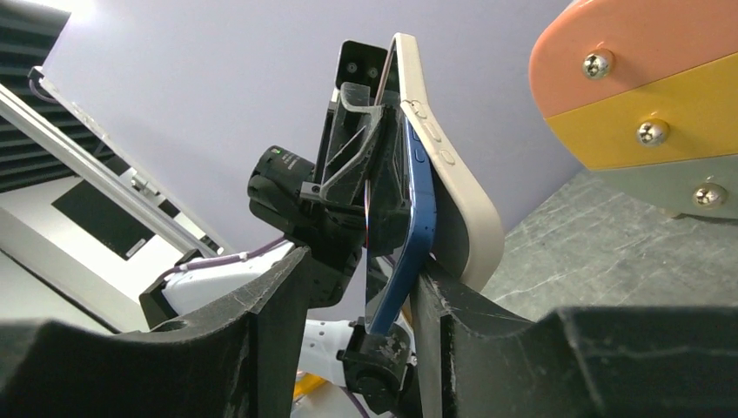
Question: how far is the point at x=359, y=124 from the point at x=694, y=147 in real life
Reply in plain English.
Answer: The direct distance between the point at x=694, y=147 and the point at x=359, y=124 works out to 0.264m.

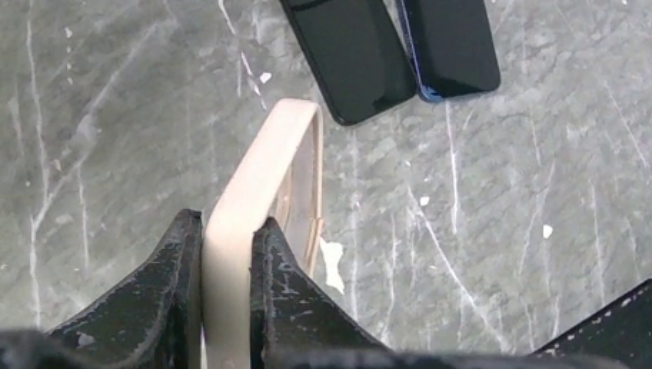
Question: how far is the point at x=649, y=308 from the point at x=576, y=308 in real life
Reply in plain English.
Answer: The direct distance between the point at x=576, y=308 and the point at x=649, y=308 works out to 0.070m.

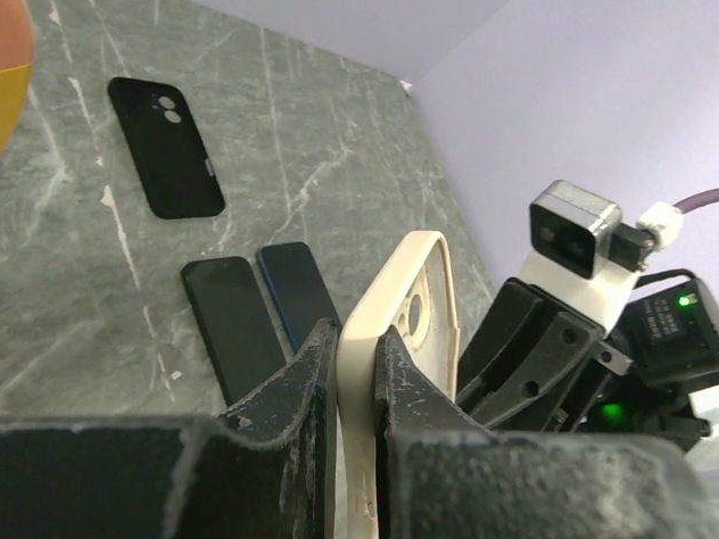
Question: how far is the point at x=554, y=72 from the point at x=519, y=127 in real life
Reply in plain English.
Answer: The direct distance between the point at x=519, y=127 and the point at x=554, y=72 works out to 0.104m.

